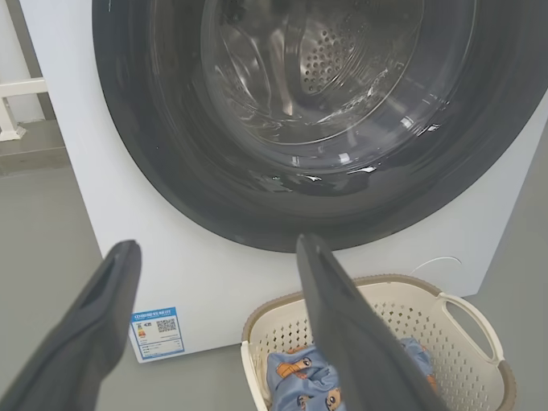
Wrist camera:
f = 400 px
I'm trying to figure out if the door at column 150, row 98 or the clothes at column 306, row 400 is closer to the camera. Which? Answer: The door.
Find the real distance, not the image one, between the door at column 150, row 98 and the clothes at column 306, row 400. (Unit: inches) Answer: Around 15.5 in.
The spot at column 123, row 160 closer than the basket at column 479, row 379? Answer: Yes
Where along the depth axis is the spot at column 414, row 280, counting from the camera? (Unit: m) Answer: The spot at column 414, row 280 sits about 0.585 m away.
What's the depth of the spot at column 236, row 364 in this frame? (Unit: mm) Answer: Estimated at 612 mm.
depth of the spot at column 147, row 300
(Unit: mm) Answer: Roughly 514 mm from the viewpoint.
